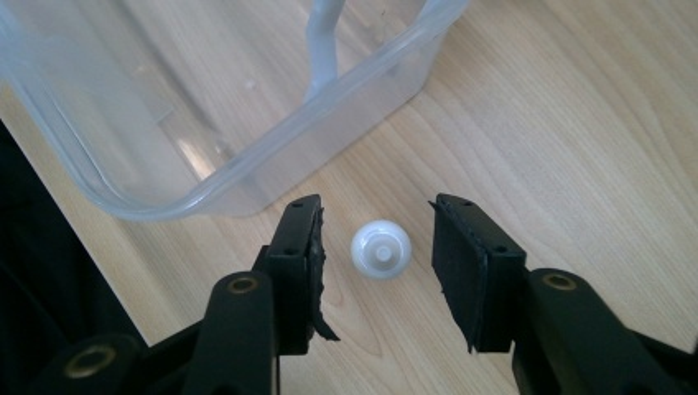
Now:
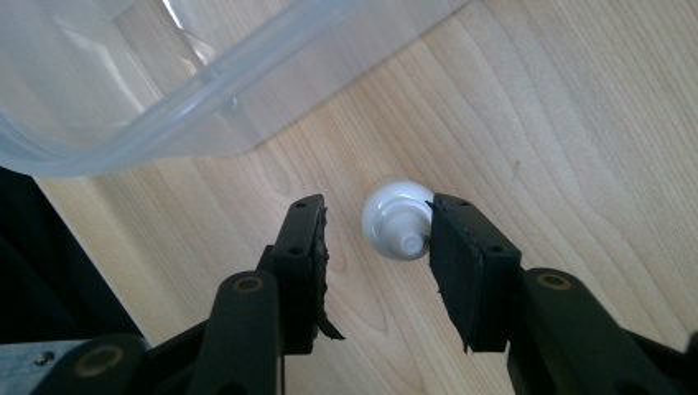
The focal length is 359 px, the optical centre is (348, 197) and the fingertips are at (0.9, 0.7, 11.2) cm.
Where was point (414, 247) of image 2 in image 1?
[400, 262]
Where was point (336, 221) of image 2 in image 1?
[332, 262]
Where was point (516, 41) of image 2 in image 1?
[455, 118]
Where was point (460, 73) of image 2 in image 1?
[417, 142]
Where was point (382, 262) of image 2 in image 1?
[372, 294]
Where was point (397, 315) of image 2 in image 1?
[389, 340]
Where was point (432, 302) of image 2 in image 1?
[417, 325]
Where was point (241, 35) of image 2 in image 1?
[257, 132]
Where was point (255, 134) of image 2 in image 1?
[265, 198]
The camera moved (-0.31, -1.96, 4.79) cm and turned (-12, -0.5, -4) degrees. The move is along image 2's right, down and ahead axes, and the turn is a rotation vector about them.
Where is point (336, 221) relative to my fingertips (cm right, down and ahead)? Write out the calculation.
In image 1: (332, 262)
Lens distortion: small
Without the rotation = (332, 262) rotated by (12, 0.5, 4) degrees = (334, 185)
Parallax in y = 185 - 221 = -36 px
Pixels from centre = 185 - 197 = -12 px
Depth = (focal length * move down - pixels from centre * move ahead) / parallax = (359 * (-1.96) - (-12) * 4.79) / (-36) = (-703.64 - (-57.48)) / (-36) = -646.16 / (-36) = 17.9 cm
Right of the camera = (x - centre x) * depth / focal length = (336 - 348) * 17.9 / 359 = -0.6 cm
Down from the camera = (y - centre y) * depth / focal length = (221 - 197) * 17.9 / 359 = 1.2 cm
Offset = (right, down, depth) - fingertips = (-0.6, 1.2, 17.9) - (0.9, 0.7, 11.2) = (-1.5, 0.5, 6.7) cm
Between the fingers? no
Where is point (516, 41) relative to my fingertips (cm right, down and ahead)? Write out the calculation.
In image 1: (455, 118)
Lens distortion: small
Without the rotation = (455, 118) rotated by (12, 0.5, 4) degrees = (474, 42)
Parallax in x = 474 - 516 = -42 px
Pixels from centre = 474 - 348 = 126 px
Depth = (focal length * move right - pixels from centre * move ahead) / parallax = (359 * (-0.31) - 126 * 4.79) / (-42) = (-111.29 - 603.54) / (-42) = -714.83 / (-42) = 17.0 cm
Right of the camera = (x - centre x) * depth / focal length = (516 - 348) * 17.0 / 359 = 8.0 cm
Down from the camera = (y - centre y) * depth / focal length = (41 - 197) * 17.0 / 359 = -7.4 cm
Offset = (right, down, depth) - fingertips = (8.0, -7.4, 17.0) - (0.9, 0.7, 11.2) = (7.1, -8.1, 5.8) cm
Between the fingers? no
